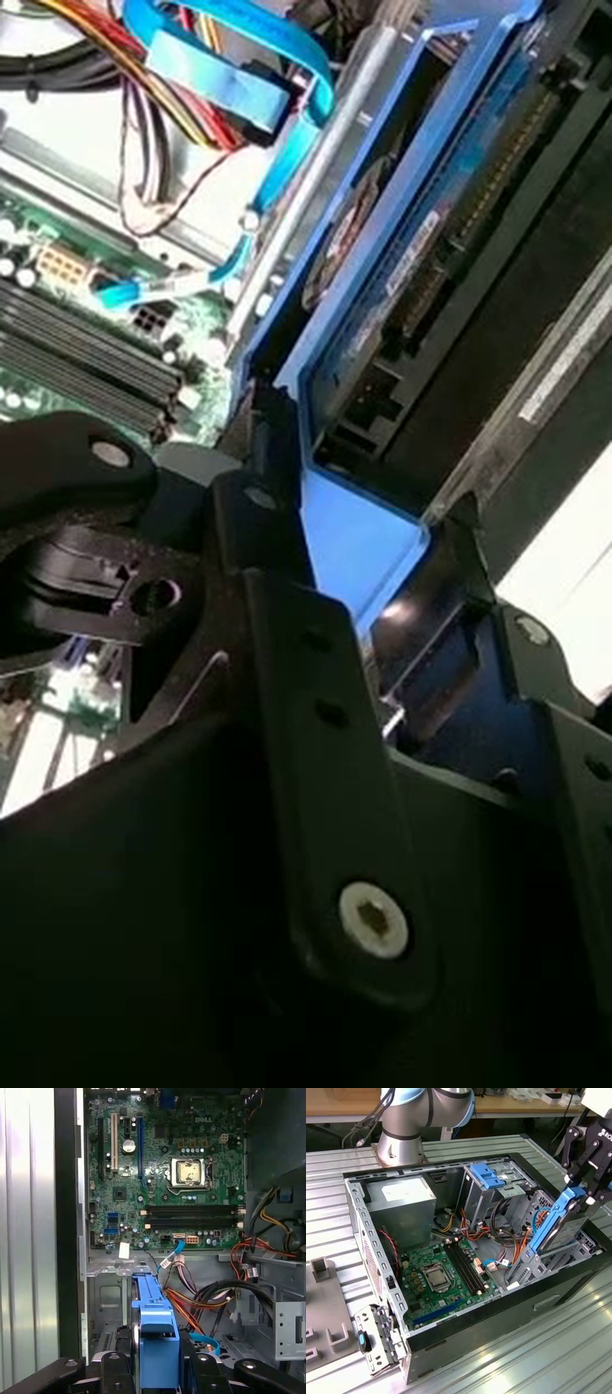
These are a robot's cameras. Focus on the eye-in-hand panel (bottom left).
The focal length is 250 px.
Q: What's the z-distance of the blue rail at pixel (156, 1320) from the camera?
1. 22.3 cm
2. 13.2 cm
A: 2
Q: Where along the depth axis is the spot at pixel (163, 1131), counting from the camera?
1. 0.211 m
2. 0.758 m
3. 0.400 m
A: 3
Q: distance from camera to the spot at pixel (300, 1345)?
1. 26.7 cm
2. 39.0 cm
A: 1
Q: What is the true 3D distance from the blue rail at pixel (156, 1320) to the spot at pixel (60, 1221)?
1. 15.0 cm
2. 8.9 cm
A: 1
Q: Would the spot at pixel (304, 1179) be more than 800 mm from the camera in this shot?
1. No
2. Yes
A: 1
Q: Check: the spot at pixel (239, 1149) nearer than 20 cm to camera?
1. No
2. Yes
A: 1
